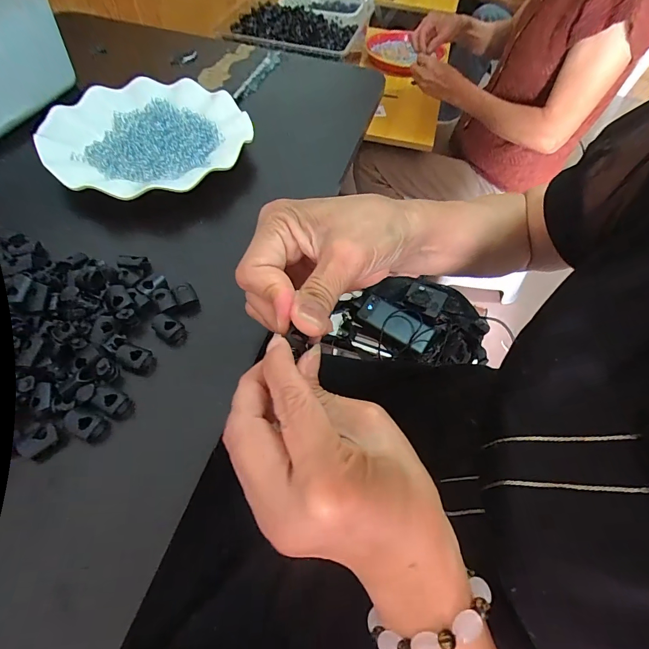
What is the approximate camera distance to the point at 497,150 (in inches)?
33.33

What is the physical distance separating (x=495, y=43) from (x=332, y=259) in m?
1.01

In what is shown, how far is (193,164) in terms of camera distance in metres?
0.35

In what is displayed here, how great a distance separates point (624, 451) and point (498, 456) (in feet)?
0.19

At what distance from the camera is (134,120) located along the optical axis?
1.279ft

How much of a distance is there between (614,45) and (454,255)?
0.59 meters

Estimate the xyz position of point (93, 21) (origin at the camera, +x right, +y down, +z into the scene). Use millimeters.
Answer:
(-319, -419, 532)

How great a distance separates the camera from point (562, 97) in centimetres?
68.7

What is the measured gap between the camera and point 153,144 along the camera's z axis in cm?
36.5

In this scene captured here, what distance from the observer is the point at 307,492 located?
140 mm

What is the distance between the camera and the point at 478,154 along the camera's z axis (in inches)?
34.80

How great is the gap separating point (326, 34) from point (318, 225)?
929 mm

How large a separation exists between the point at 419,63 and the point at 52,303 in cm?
84.0

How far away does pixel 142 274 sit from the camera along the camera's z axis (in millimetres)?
299

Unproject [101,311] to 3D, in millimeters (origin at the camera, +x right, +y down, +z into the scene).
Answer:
(-152, -9, 262)

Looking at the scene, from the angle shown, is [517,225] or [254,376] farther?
[517,225]

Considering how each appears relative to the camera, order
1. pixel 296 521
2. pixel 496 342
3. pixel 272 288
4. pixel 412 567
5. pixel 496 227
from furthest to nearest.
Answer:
pixel 496 342
pixel 496 227
pixel 272 288
pixel 412 567
pixel 296 521

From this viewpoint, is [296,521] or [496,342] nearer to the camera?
[296,521]

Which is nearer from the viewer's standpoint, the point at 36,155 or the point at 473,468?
the point at 473,468

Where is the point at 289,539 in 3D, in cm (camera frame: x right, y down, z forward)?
(-1.3, 8.0, 14.4)

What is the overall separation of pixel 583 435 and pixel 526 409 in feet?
0.09

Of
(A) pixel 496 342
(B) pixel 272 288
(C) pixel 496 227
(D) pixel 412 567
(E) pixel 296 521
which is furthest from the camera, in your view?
(A) pixel 496 342

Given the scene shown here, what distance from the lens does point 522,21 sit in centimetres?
74.9
